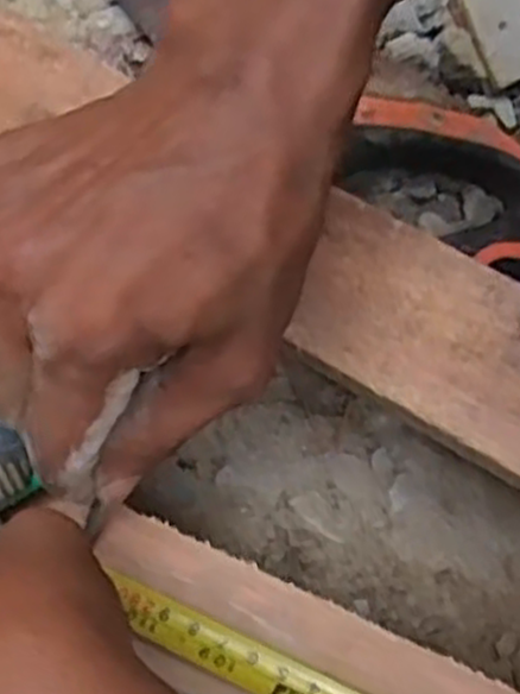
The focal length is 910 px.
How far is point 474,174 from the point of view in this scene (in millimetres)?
480

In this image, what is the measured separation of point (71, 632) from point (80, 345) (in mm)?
63

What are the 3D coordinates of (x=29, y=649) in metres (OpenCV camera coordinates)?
(-0.046, 0.060, 0.172)

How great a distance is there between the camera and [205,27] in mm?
233

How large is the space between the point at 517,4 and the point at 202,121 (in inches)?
15.48

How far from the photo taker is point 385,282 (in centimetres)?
33.8

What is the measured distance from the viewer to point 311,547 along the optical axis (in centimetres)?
36.3

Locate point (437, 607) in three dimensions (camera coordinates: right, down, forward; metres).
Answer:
(0.075, 0.110, 0.367)

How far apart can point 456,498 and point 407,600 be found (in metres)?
0.059

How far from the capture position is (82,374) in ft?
0.687

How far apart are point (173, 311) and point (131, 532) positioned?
0.099 meters

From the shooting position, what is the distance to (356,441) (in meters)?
0.398

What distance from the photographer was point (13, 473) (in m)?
0.260

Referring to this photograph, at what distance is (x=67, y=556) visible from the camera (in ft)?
0.663

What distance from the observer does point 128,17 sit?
0.493m

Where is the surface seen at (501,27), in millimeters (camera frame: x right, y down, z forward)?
(136, -174, 550)
